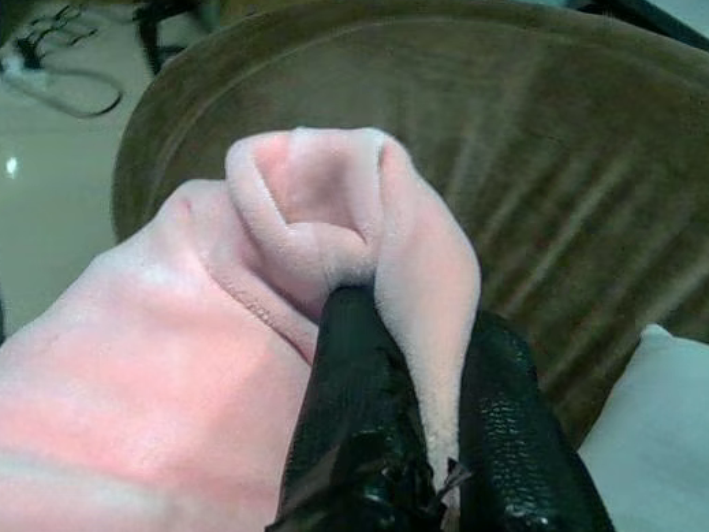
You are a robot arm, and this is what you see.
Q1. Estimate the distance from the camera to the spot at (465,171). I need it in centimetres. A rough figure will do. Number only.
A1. 50

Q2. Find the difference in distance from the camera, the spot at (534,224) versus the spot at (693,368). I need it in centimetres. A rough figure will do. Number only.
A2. 13

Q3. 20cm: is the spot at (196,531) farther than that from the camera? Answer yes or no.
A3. no

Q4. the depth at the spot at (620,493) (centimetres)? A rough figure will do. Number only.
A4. 31

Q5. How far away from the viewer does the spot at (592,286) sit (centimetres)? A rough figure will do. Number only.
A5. 47

